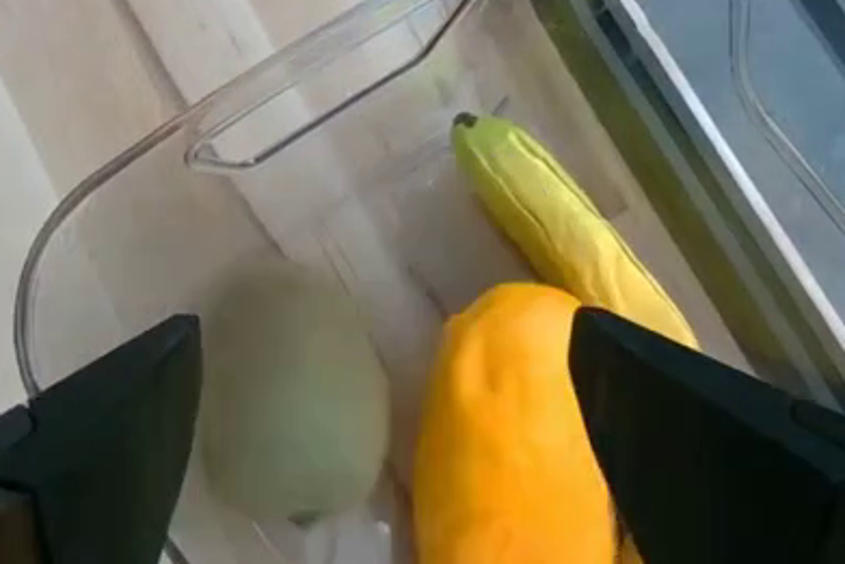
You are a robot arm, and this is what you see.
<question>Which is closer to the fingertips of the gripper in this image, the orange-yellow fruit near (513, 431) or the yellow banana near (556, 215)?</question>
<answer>the orange-yellow fruit</answer>
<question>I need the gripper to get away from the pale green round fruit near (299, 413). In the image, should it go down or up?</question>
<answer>up</answer>
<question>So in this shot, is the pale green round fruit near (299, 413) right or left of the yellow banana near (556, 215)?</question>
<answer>left</answer>
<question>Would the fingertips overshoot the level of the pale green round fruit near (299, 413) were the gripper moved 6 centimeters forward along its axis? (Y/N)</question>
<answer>N</answer>
